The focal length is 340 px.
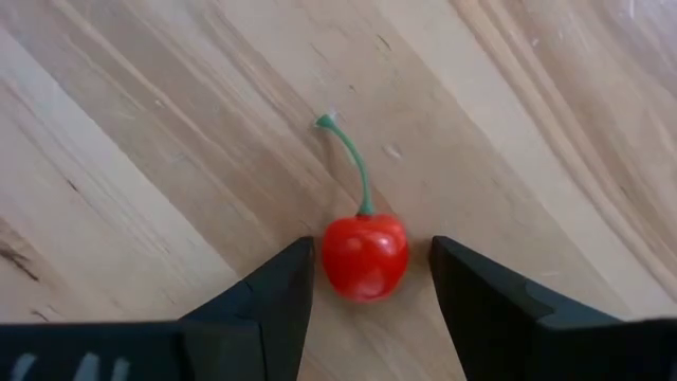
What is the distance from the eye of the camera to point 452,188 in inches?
4.21

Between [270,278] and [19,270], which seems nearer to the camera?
[270,278]

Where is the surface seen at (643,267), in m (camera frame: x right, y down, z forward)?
(0.096, 0.024, 0.109)

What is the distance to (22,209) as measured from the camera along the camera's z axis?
10.9 centimetres

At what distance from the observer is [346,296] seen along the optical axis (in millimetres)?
100

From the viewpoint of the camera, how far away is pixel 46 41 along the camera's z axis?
4.08 inches

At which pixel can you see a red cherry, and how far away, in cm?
(365,254), 9.4 cm

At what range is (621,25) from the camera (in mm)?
101

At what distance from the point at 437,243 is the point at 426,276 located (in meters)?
0.016

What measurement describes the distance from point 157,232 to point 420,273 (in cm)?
8.6

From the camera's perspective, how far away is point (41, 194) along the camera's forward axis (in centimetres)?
10.9

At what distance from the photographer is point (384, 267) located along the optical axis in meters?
0.094

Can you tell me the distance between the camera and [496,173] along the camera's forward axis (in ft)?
0.348

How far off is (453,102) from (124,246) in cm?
11.4

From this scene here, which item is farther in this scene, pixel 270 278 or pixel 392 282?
pixel 392 282

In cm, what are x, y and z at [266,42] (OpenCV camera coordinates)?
(-2.4, -4.5, 10.3)

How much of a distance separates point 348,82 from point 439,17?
33mm
